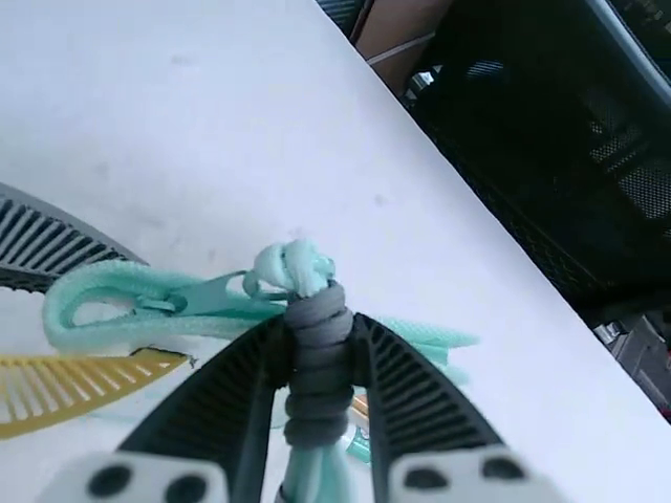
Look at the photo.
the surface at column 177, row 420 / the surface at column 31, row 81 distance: 34 cm
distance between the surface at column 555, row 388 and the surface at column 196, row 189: 35 cm
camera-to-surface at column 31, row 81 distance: 33 cm
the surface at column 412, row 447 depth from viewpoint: 9 cm
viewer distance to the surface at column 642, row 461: 44 cm
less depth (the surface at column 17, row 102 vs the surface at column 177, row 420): The surface at column 177, row 420
